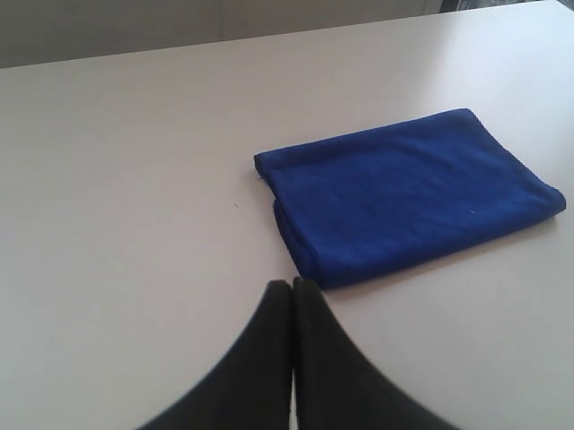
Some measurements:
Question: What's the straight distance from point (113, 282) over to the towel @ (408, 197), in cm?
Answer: 30.7 cm

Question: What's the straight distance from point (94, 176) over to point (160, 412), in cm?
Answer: 27.3 cm

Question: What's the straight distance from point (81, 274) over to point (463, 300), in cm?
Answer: 35.0 cm

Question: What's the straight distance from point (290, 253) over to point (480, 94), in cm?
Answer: 40.6 cm

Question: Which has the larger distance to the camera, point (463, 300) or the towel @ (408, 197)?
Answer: the towel @ (408, 197)

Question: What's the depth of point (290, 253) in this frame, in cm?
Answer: 43.4 cm

